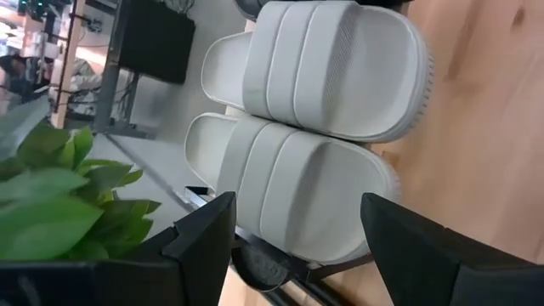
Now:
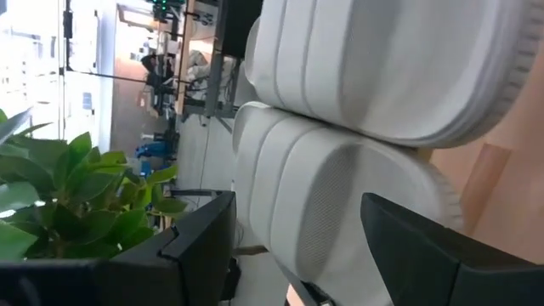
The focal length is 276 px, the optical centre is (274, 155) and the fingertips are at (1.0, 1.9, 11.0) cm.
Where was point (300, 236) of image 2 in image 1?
[289, 216]
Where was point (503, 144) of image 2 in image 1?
[394, 151]
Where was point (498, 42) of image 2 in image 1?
[418, 79]
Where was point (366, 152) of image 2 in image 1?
[334, 147]
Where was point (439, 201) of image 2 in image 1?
[392, 184]
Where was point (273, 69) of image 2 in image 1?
[263, 85]
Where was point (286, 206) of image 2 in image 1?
[276, 193]
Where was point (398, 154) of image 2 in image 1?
[360, 147]
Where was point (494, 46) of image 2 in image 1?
[416, 81]
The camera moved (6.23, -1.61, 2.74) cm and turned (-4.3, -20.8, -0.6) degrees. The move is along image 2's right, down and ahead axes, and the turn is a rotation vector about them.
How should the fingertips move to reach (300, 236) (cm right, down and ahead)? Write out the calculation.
In image 1: (289, 216)
Lens distortion: small
Without the rotation = (289, 216) rotated by (4.3, 20.8, 0.6) degrees = (395, 200)
Shift in x = 395 - 300 = 95 px
Pixels from centre = 395 - 274 = 121 px
Depth = (focal length * move right - pixels from centre * move ahead) / shift = (276 * 6.23 - 121 * 2.74) / 95 = (1719.48 - 331.54) / 95 = 1387.94 / 95 = 14.6 cm
Right of the camera = (x - centre x) * depth / focal length = (300 - 274) * 14.6 / 276 = 1.4 cm
Down from the camera = (y - centre y) * depth / focal length = (236 - 155) * 14.6 / 276 = 4.3 cm
Offset = (right, down, depth) - fingertips = (1.4, 4.3, 14.6) - (1.0, 1.9, 11.0) = (0.4, 2.4, 3.6) cm
Between the fingers? no
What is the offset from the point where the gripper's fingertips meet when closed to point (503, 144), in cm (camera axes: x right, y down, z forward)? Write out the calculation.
In image 1: (394, 151)
Lens distortion: small
Without the rotation = (394, 151) rotated by (4.3, 20.8, 0.6) degrees = (545, 128)
Shift in x = 545 - 503 = 42 px
Pixels from centre = 545 - 274 = 271 px
Depth = (focal length * move right - pixels from centre * move ahead) / shift = (276 * 6.23 - 271 * 2.74) / 42 = (1719.48 - 742.54) / 42 = 976.94 / 42 = 23.3 cm
Right of the camera ≈ 19.6 cm
Down from the camera ≈ -0.9 cm
Offset = (right, down, depth) - fingertips = (19.6, -0.9, 23.3) - (1.0, 1.9, 11.0) = (18.6, -2.8, 12.3) cm
Between the fingers? no
